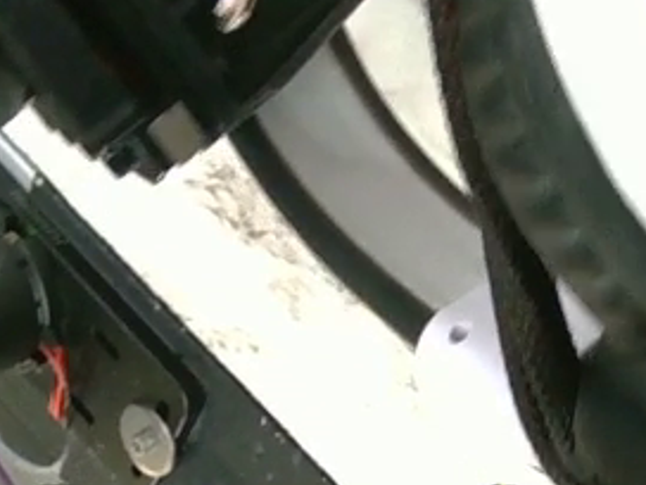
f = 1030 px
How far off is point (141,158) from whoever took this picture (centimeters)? Depth: 18.0 centimeters.
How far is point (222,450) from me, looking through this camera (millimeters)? I'd say 376 millimeters.
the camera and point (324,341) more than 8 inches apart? Yes.
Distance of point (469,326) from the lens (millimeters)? 182 millimeters.
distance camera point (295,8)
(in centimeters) It's roughly 20.6 centimeters from the lens.
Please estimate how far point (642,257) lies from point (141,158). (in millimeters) Somewhere around 110 millimeters.
